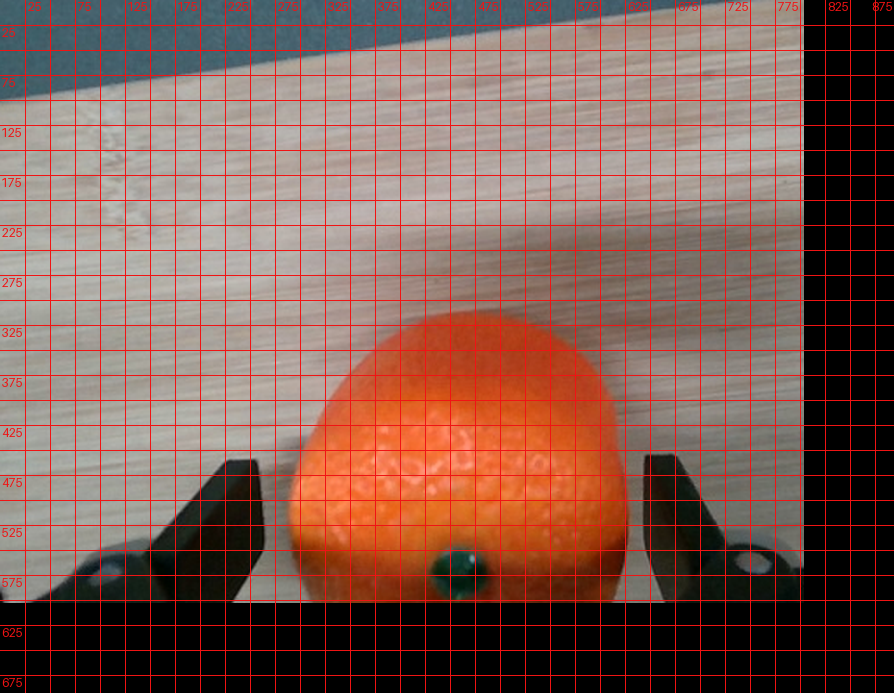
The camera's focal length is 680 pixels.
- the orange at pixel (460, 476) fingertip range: 60 mm
